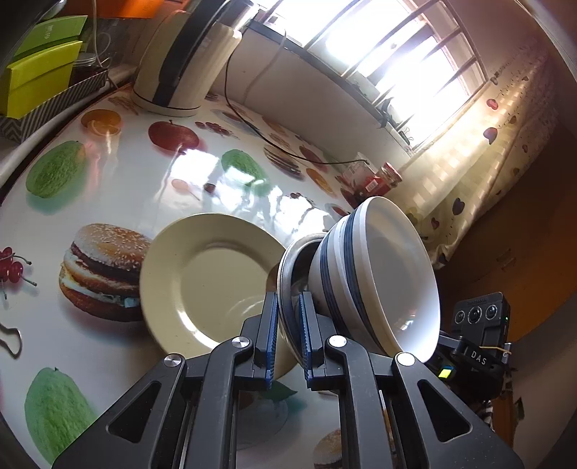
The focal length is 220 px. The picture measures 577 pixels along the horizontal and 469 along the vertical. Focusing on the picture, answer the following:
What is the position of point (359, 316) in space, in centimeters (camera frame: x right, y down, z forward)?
(3.2, 3.2, 8.8)

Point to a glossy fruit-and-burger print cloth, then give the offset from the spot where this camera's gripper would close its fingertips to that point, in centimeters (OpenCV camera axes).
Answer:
(108, 173), offset (-18.9, -10.7, 4.0)

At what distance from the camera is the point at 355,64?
45.1 centimetres

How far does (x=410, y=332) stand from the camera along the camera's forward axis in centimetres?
13.5

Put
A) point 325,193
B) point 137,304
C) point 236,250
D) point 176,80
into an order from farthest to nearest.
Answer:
point 325,193 → point 176,80 → point 236,250 → point 137,304

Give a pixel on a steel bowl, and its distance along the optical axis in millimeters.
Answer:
(289,267), 126 millimeters

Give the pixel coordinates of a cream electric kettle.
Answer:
(180, 61)

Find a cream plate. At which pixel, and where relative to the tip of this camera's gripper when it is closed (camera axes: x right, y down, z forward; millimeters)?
[209, 278], offset (-61, -6, 37)

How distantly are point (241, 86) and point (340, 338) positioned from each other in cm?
60.7

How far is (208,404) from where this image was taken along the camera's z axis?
0.148 ft

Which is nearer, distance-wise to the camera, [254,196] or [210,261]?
[210,261]

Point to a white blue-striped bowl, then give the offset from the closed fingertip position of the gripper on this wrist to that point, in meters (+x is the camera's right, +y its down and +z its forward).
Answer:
[382, 274], offset (0.072, -0.010, 0.023)

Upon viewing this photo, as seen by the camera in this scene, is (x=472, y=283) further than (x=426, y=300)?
Yes

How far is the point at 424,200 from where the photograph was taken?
0.626 metres

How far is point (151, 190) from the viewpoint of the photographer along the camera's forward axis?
0.199 meters

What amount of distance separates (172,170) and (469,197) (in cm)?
83.6

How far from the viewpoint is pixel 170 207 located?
20.4 cm

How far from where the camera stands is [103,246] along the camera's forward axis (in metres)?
0.138

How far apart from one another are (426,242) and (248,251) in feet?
2.580

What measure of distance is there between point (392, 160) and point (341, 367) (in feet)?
2.757

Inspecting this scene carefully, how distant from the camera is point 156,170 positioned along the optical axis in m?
0.216

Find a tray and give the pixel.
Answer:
(57,107)

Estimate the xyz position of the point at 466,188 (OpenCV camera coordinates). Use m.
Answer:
(0.634, -0.188, 0.572)
